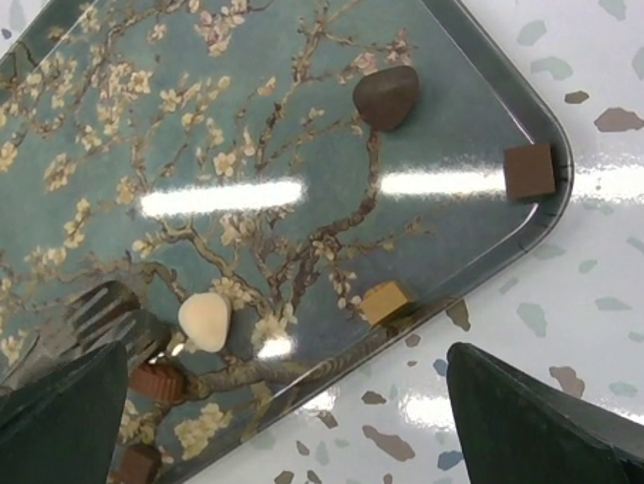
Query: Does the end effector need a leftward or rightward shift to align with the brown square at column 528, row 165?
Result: Right, judging by the image.
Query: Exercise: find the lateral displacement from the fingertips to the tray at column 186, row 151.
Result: Estimate: 6.3 cm left.
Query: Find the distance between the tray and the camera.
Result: Estimated at 34.4 cm.
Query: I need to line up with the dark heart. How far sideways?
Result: 4.8 cm right or so.
